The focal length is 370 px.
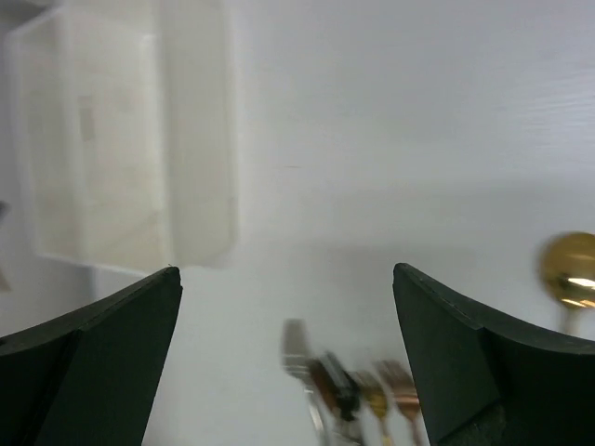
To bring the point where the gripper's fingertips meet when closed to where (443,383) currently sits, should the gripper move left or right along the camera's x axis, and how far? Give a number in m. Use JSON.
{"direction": "right", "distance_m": 0.044}

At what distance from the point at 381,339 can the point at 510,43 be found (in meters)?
0.24

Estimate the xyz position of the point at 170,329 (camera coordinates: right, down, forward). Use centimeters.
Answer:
(-4.8, 3.9, 13.7)

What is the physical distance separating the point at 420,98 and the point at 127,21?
0.32m

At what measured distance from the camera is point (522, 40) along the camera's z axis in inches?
8.98

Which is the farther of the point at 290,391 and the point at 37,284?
the point at 37,284

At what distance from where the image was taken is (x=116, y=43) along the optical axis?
39.6 cm

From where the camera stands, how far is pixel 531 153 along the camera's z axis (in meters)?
0.23

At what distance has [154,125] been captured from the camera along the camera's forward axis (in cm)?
43.4

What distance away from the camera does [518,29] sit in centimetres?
22.8

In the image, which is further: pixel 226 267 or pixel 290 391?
pixel 226 267

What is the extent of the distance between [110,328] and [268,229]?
0.27 m

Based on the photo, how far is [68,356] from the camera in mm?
77

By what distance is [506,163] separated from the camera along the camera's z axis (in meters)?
0.24

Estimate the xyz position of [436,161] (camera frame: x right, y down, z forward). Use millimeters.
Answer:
(100, -47, 267)

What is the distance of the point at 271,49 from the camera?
33.4 centimetres

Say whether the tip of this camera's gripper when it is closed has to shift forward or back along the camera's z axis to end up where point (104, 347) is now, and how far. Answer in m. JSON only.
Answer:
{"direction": "back", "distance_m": 0.058}

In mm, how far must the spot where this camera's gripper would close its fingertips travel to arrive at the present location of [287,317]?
229

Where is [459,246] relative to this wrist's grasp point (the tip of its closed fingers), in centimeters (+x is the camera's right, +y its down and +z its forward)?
(12.2, -0.4, 11.7)

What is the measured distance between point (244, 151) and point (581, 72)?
0.889 ft

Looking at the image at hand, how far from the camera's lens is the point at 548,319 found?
0.791 feet

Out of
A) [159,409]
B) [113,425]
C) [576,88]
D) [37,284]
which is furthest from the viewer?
[37,284]

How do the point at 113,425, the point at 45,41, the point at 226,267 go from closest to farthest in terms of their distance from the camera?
the point at 113,425
the point at 226,267
the point at 45,41

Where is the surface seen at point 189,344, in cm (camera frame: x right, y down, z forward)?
(-14.0, 15.0, 46.4)

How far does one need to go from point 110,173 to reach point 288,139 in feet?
0.68

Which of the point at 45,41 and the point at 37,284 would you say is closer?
the point at 45,41

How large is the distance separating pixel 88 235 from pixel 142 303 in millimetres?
321
